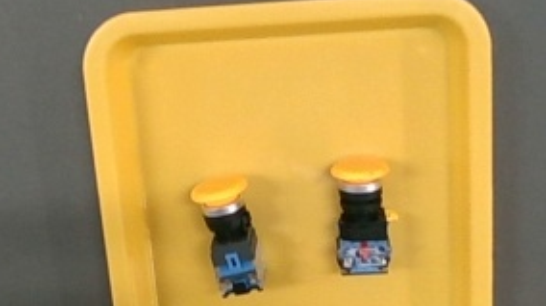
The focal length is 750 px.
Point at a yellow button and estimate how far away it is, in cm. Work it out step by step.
Position in the image: (220, 191)
Endpoints: (191, 197), (247, 186)
Size in the image = sqrt((247 - 191)^2 + (197 - 186)^2) = 57 px
Physical size: about 3.9 cm
Depth = focal length * physical size / size in the image = 750 * 3.9 / 57 = 51.3 cm
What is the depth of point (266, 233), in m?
0.54
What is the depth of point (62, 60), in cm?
52.3
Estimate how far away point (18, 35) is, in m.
0.52
